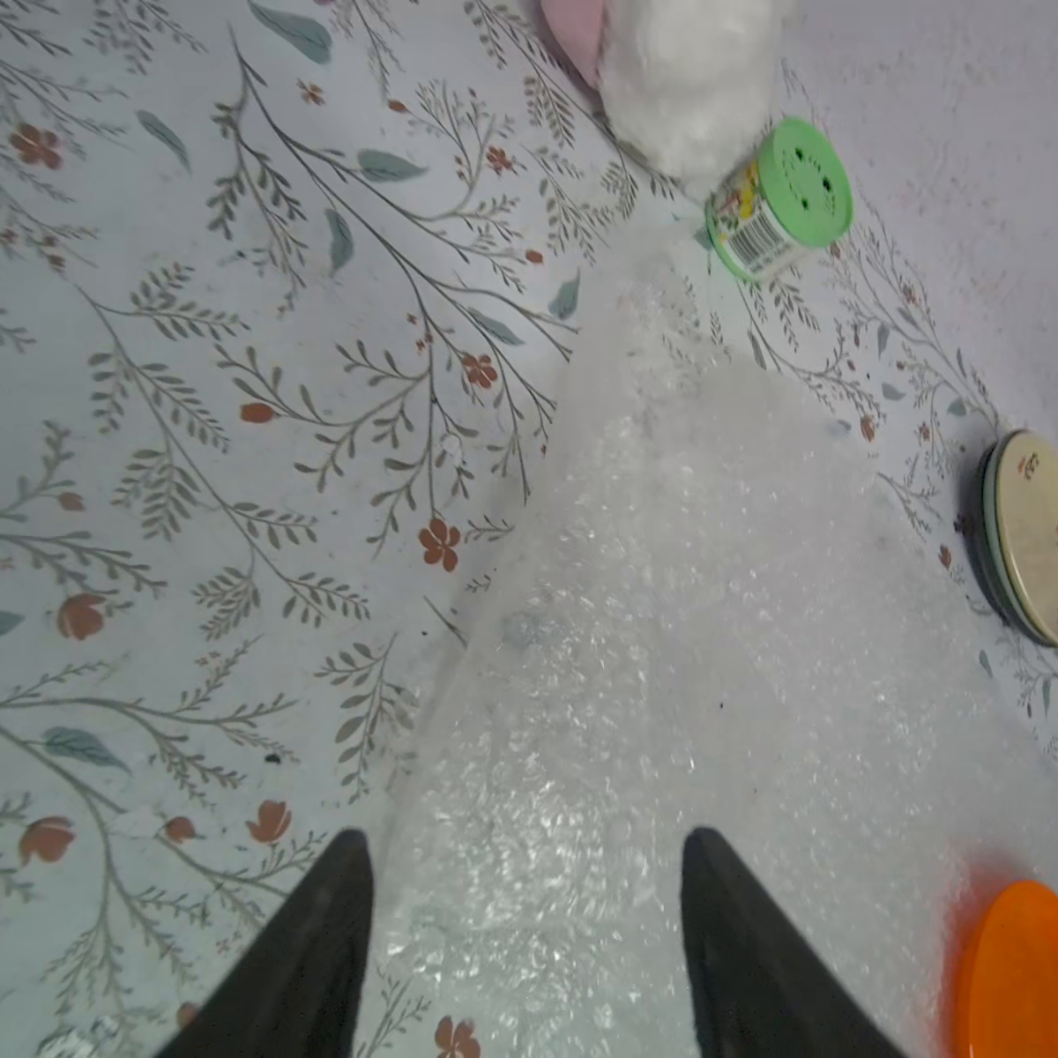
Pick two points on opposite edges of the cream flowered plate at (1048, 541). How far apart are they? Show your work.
Real size: about 14.6 cm
Opposite edges: (1026, 430), (1050, 646)
Apparent size = sqrt((1050 - 1026)^2 + (646 - 430)^2) = 217 px
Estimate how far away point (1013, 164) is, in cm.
43.4
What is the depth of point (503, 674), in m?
0.23
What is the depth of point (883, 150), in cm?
47.0
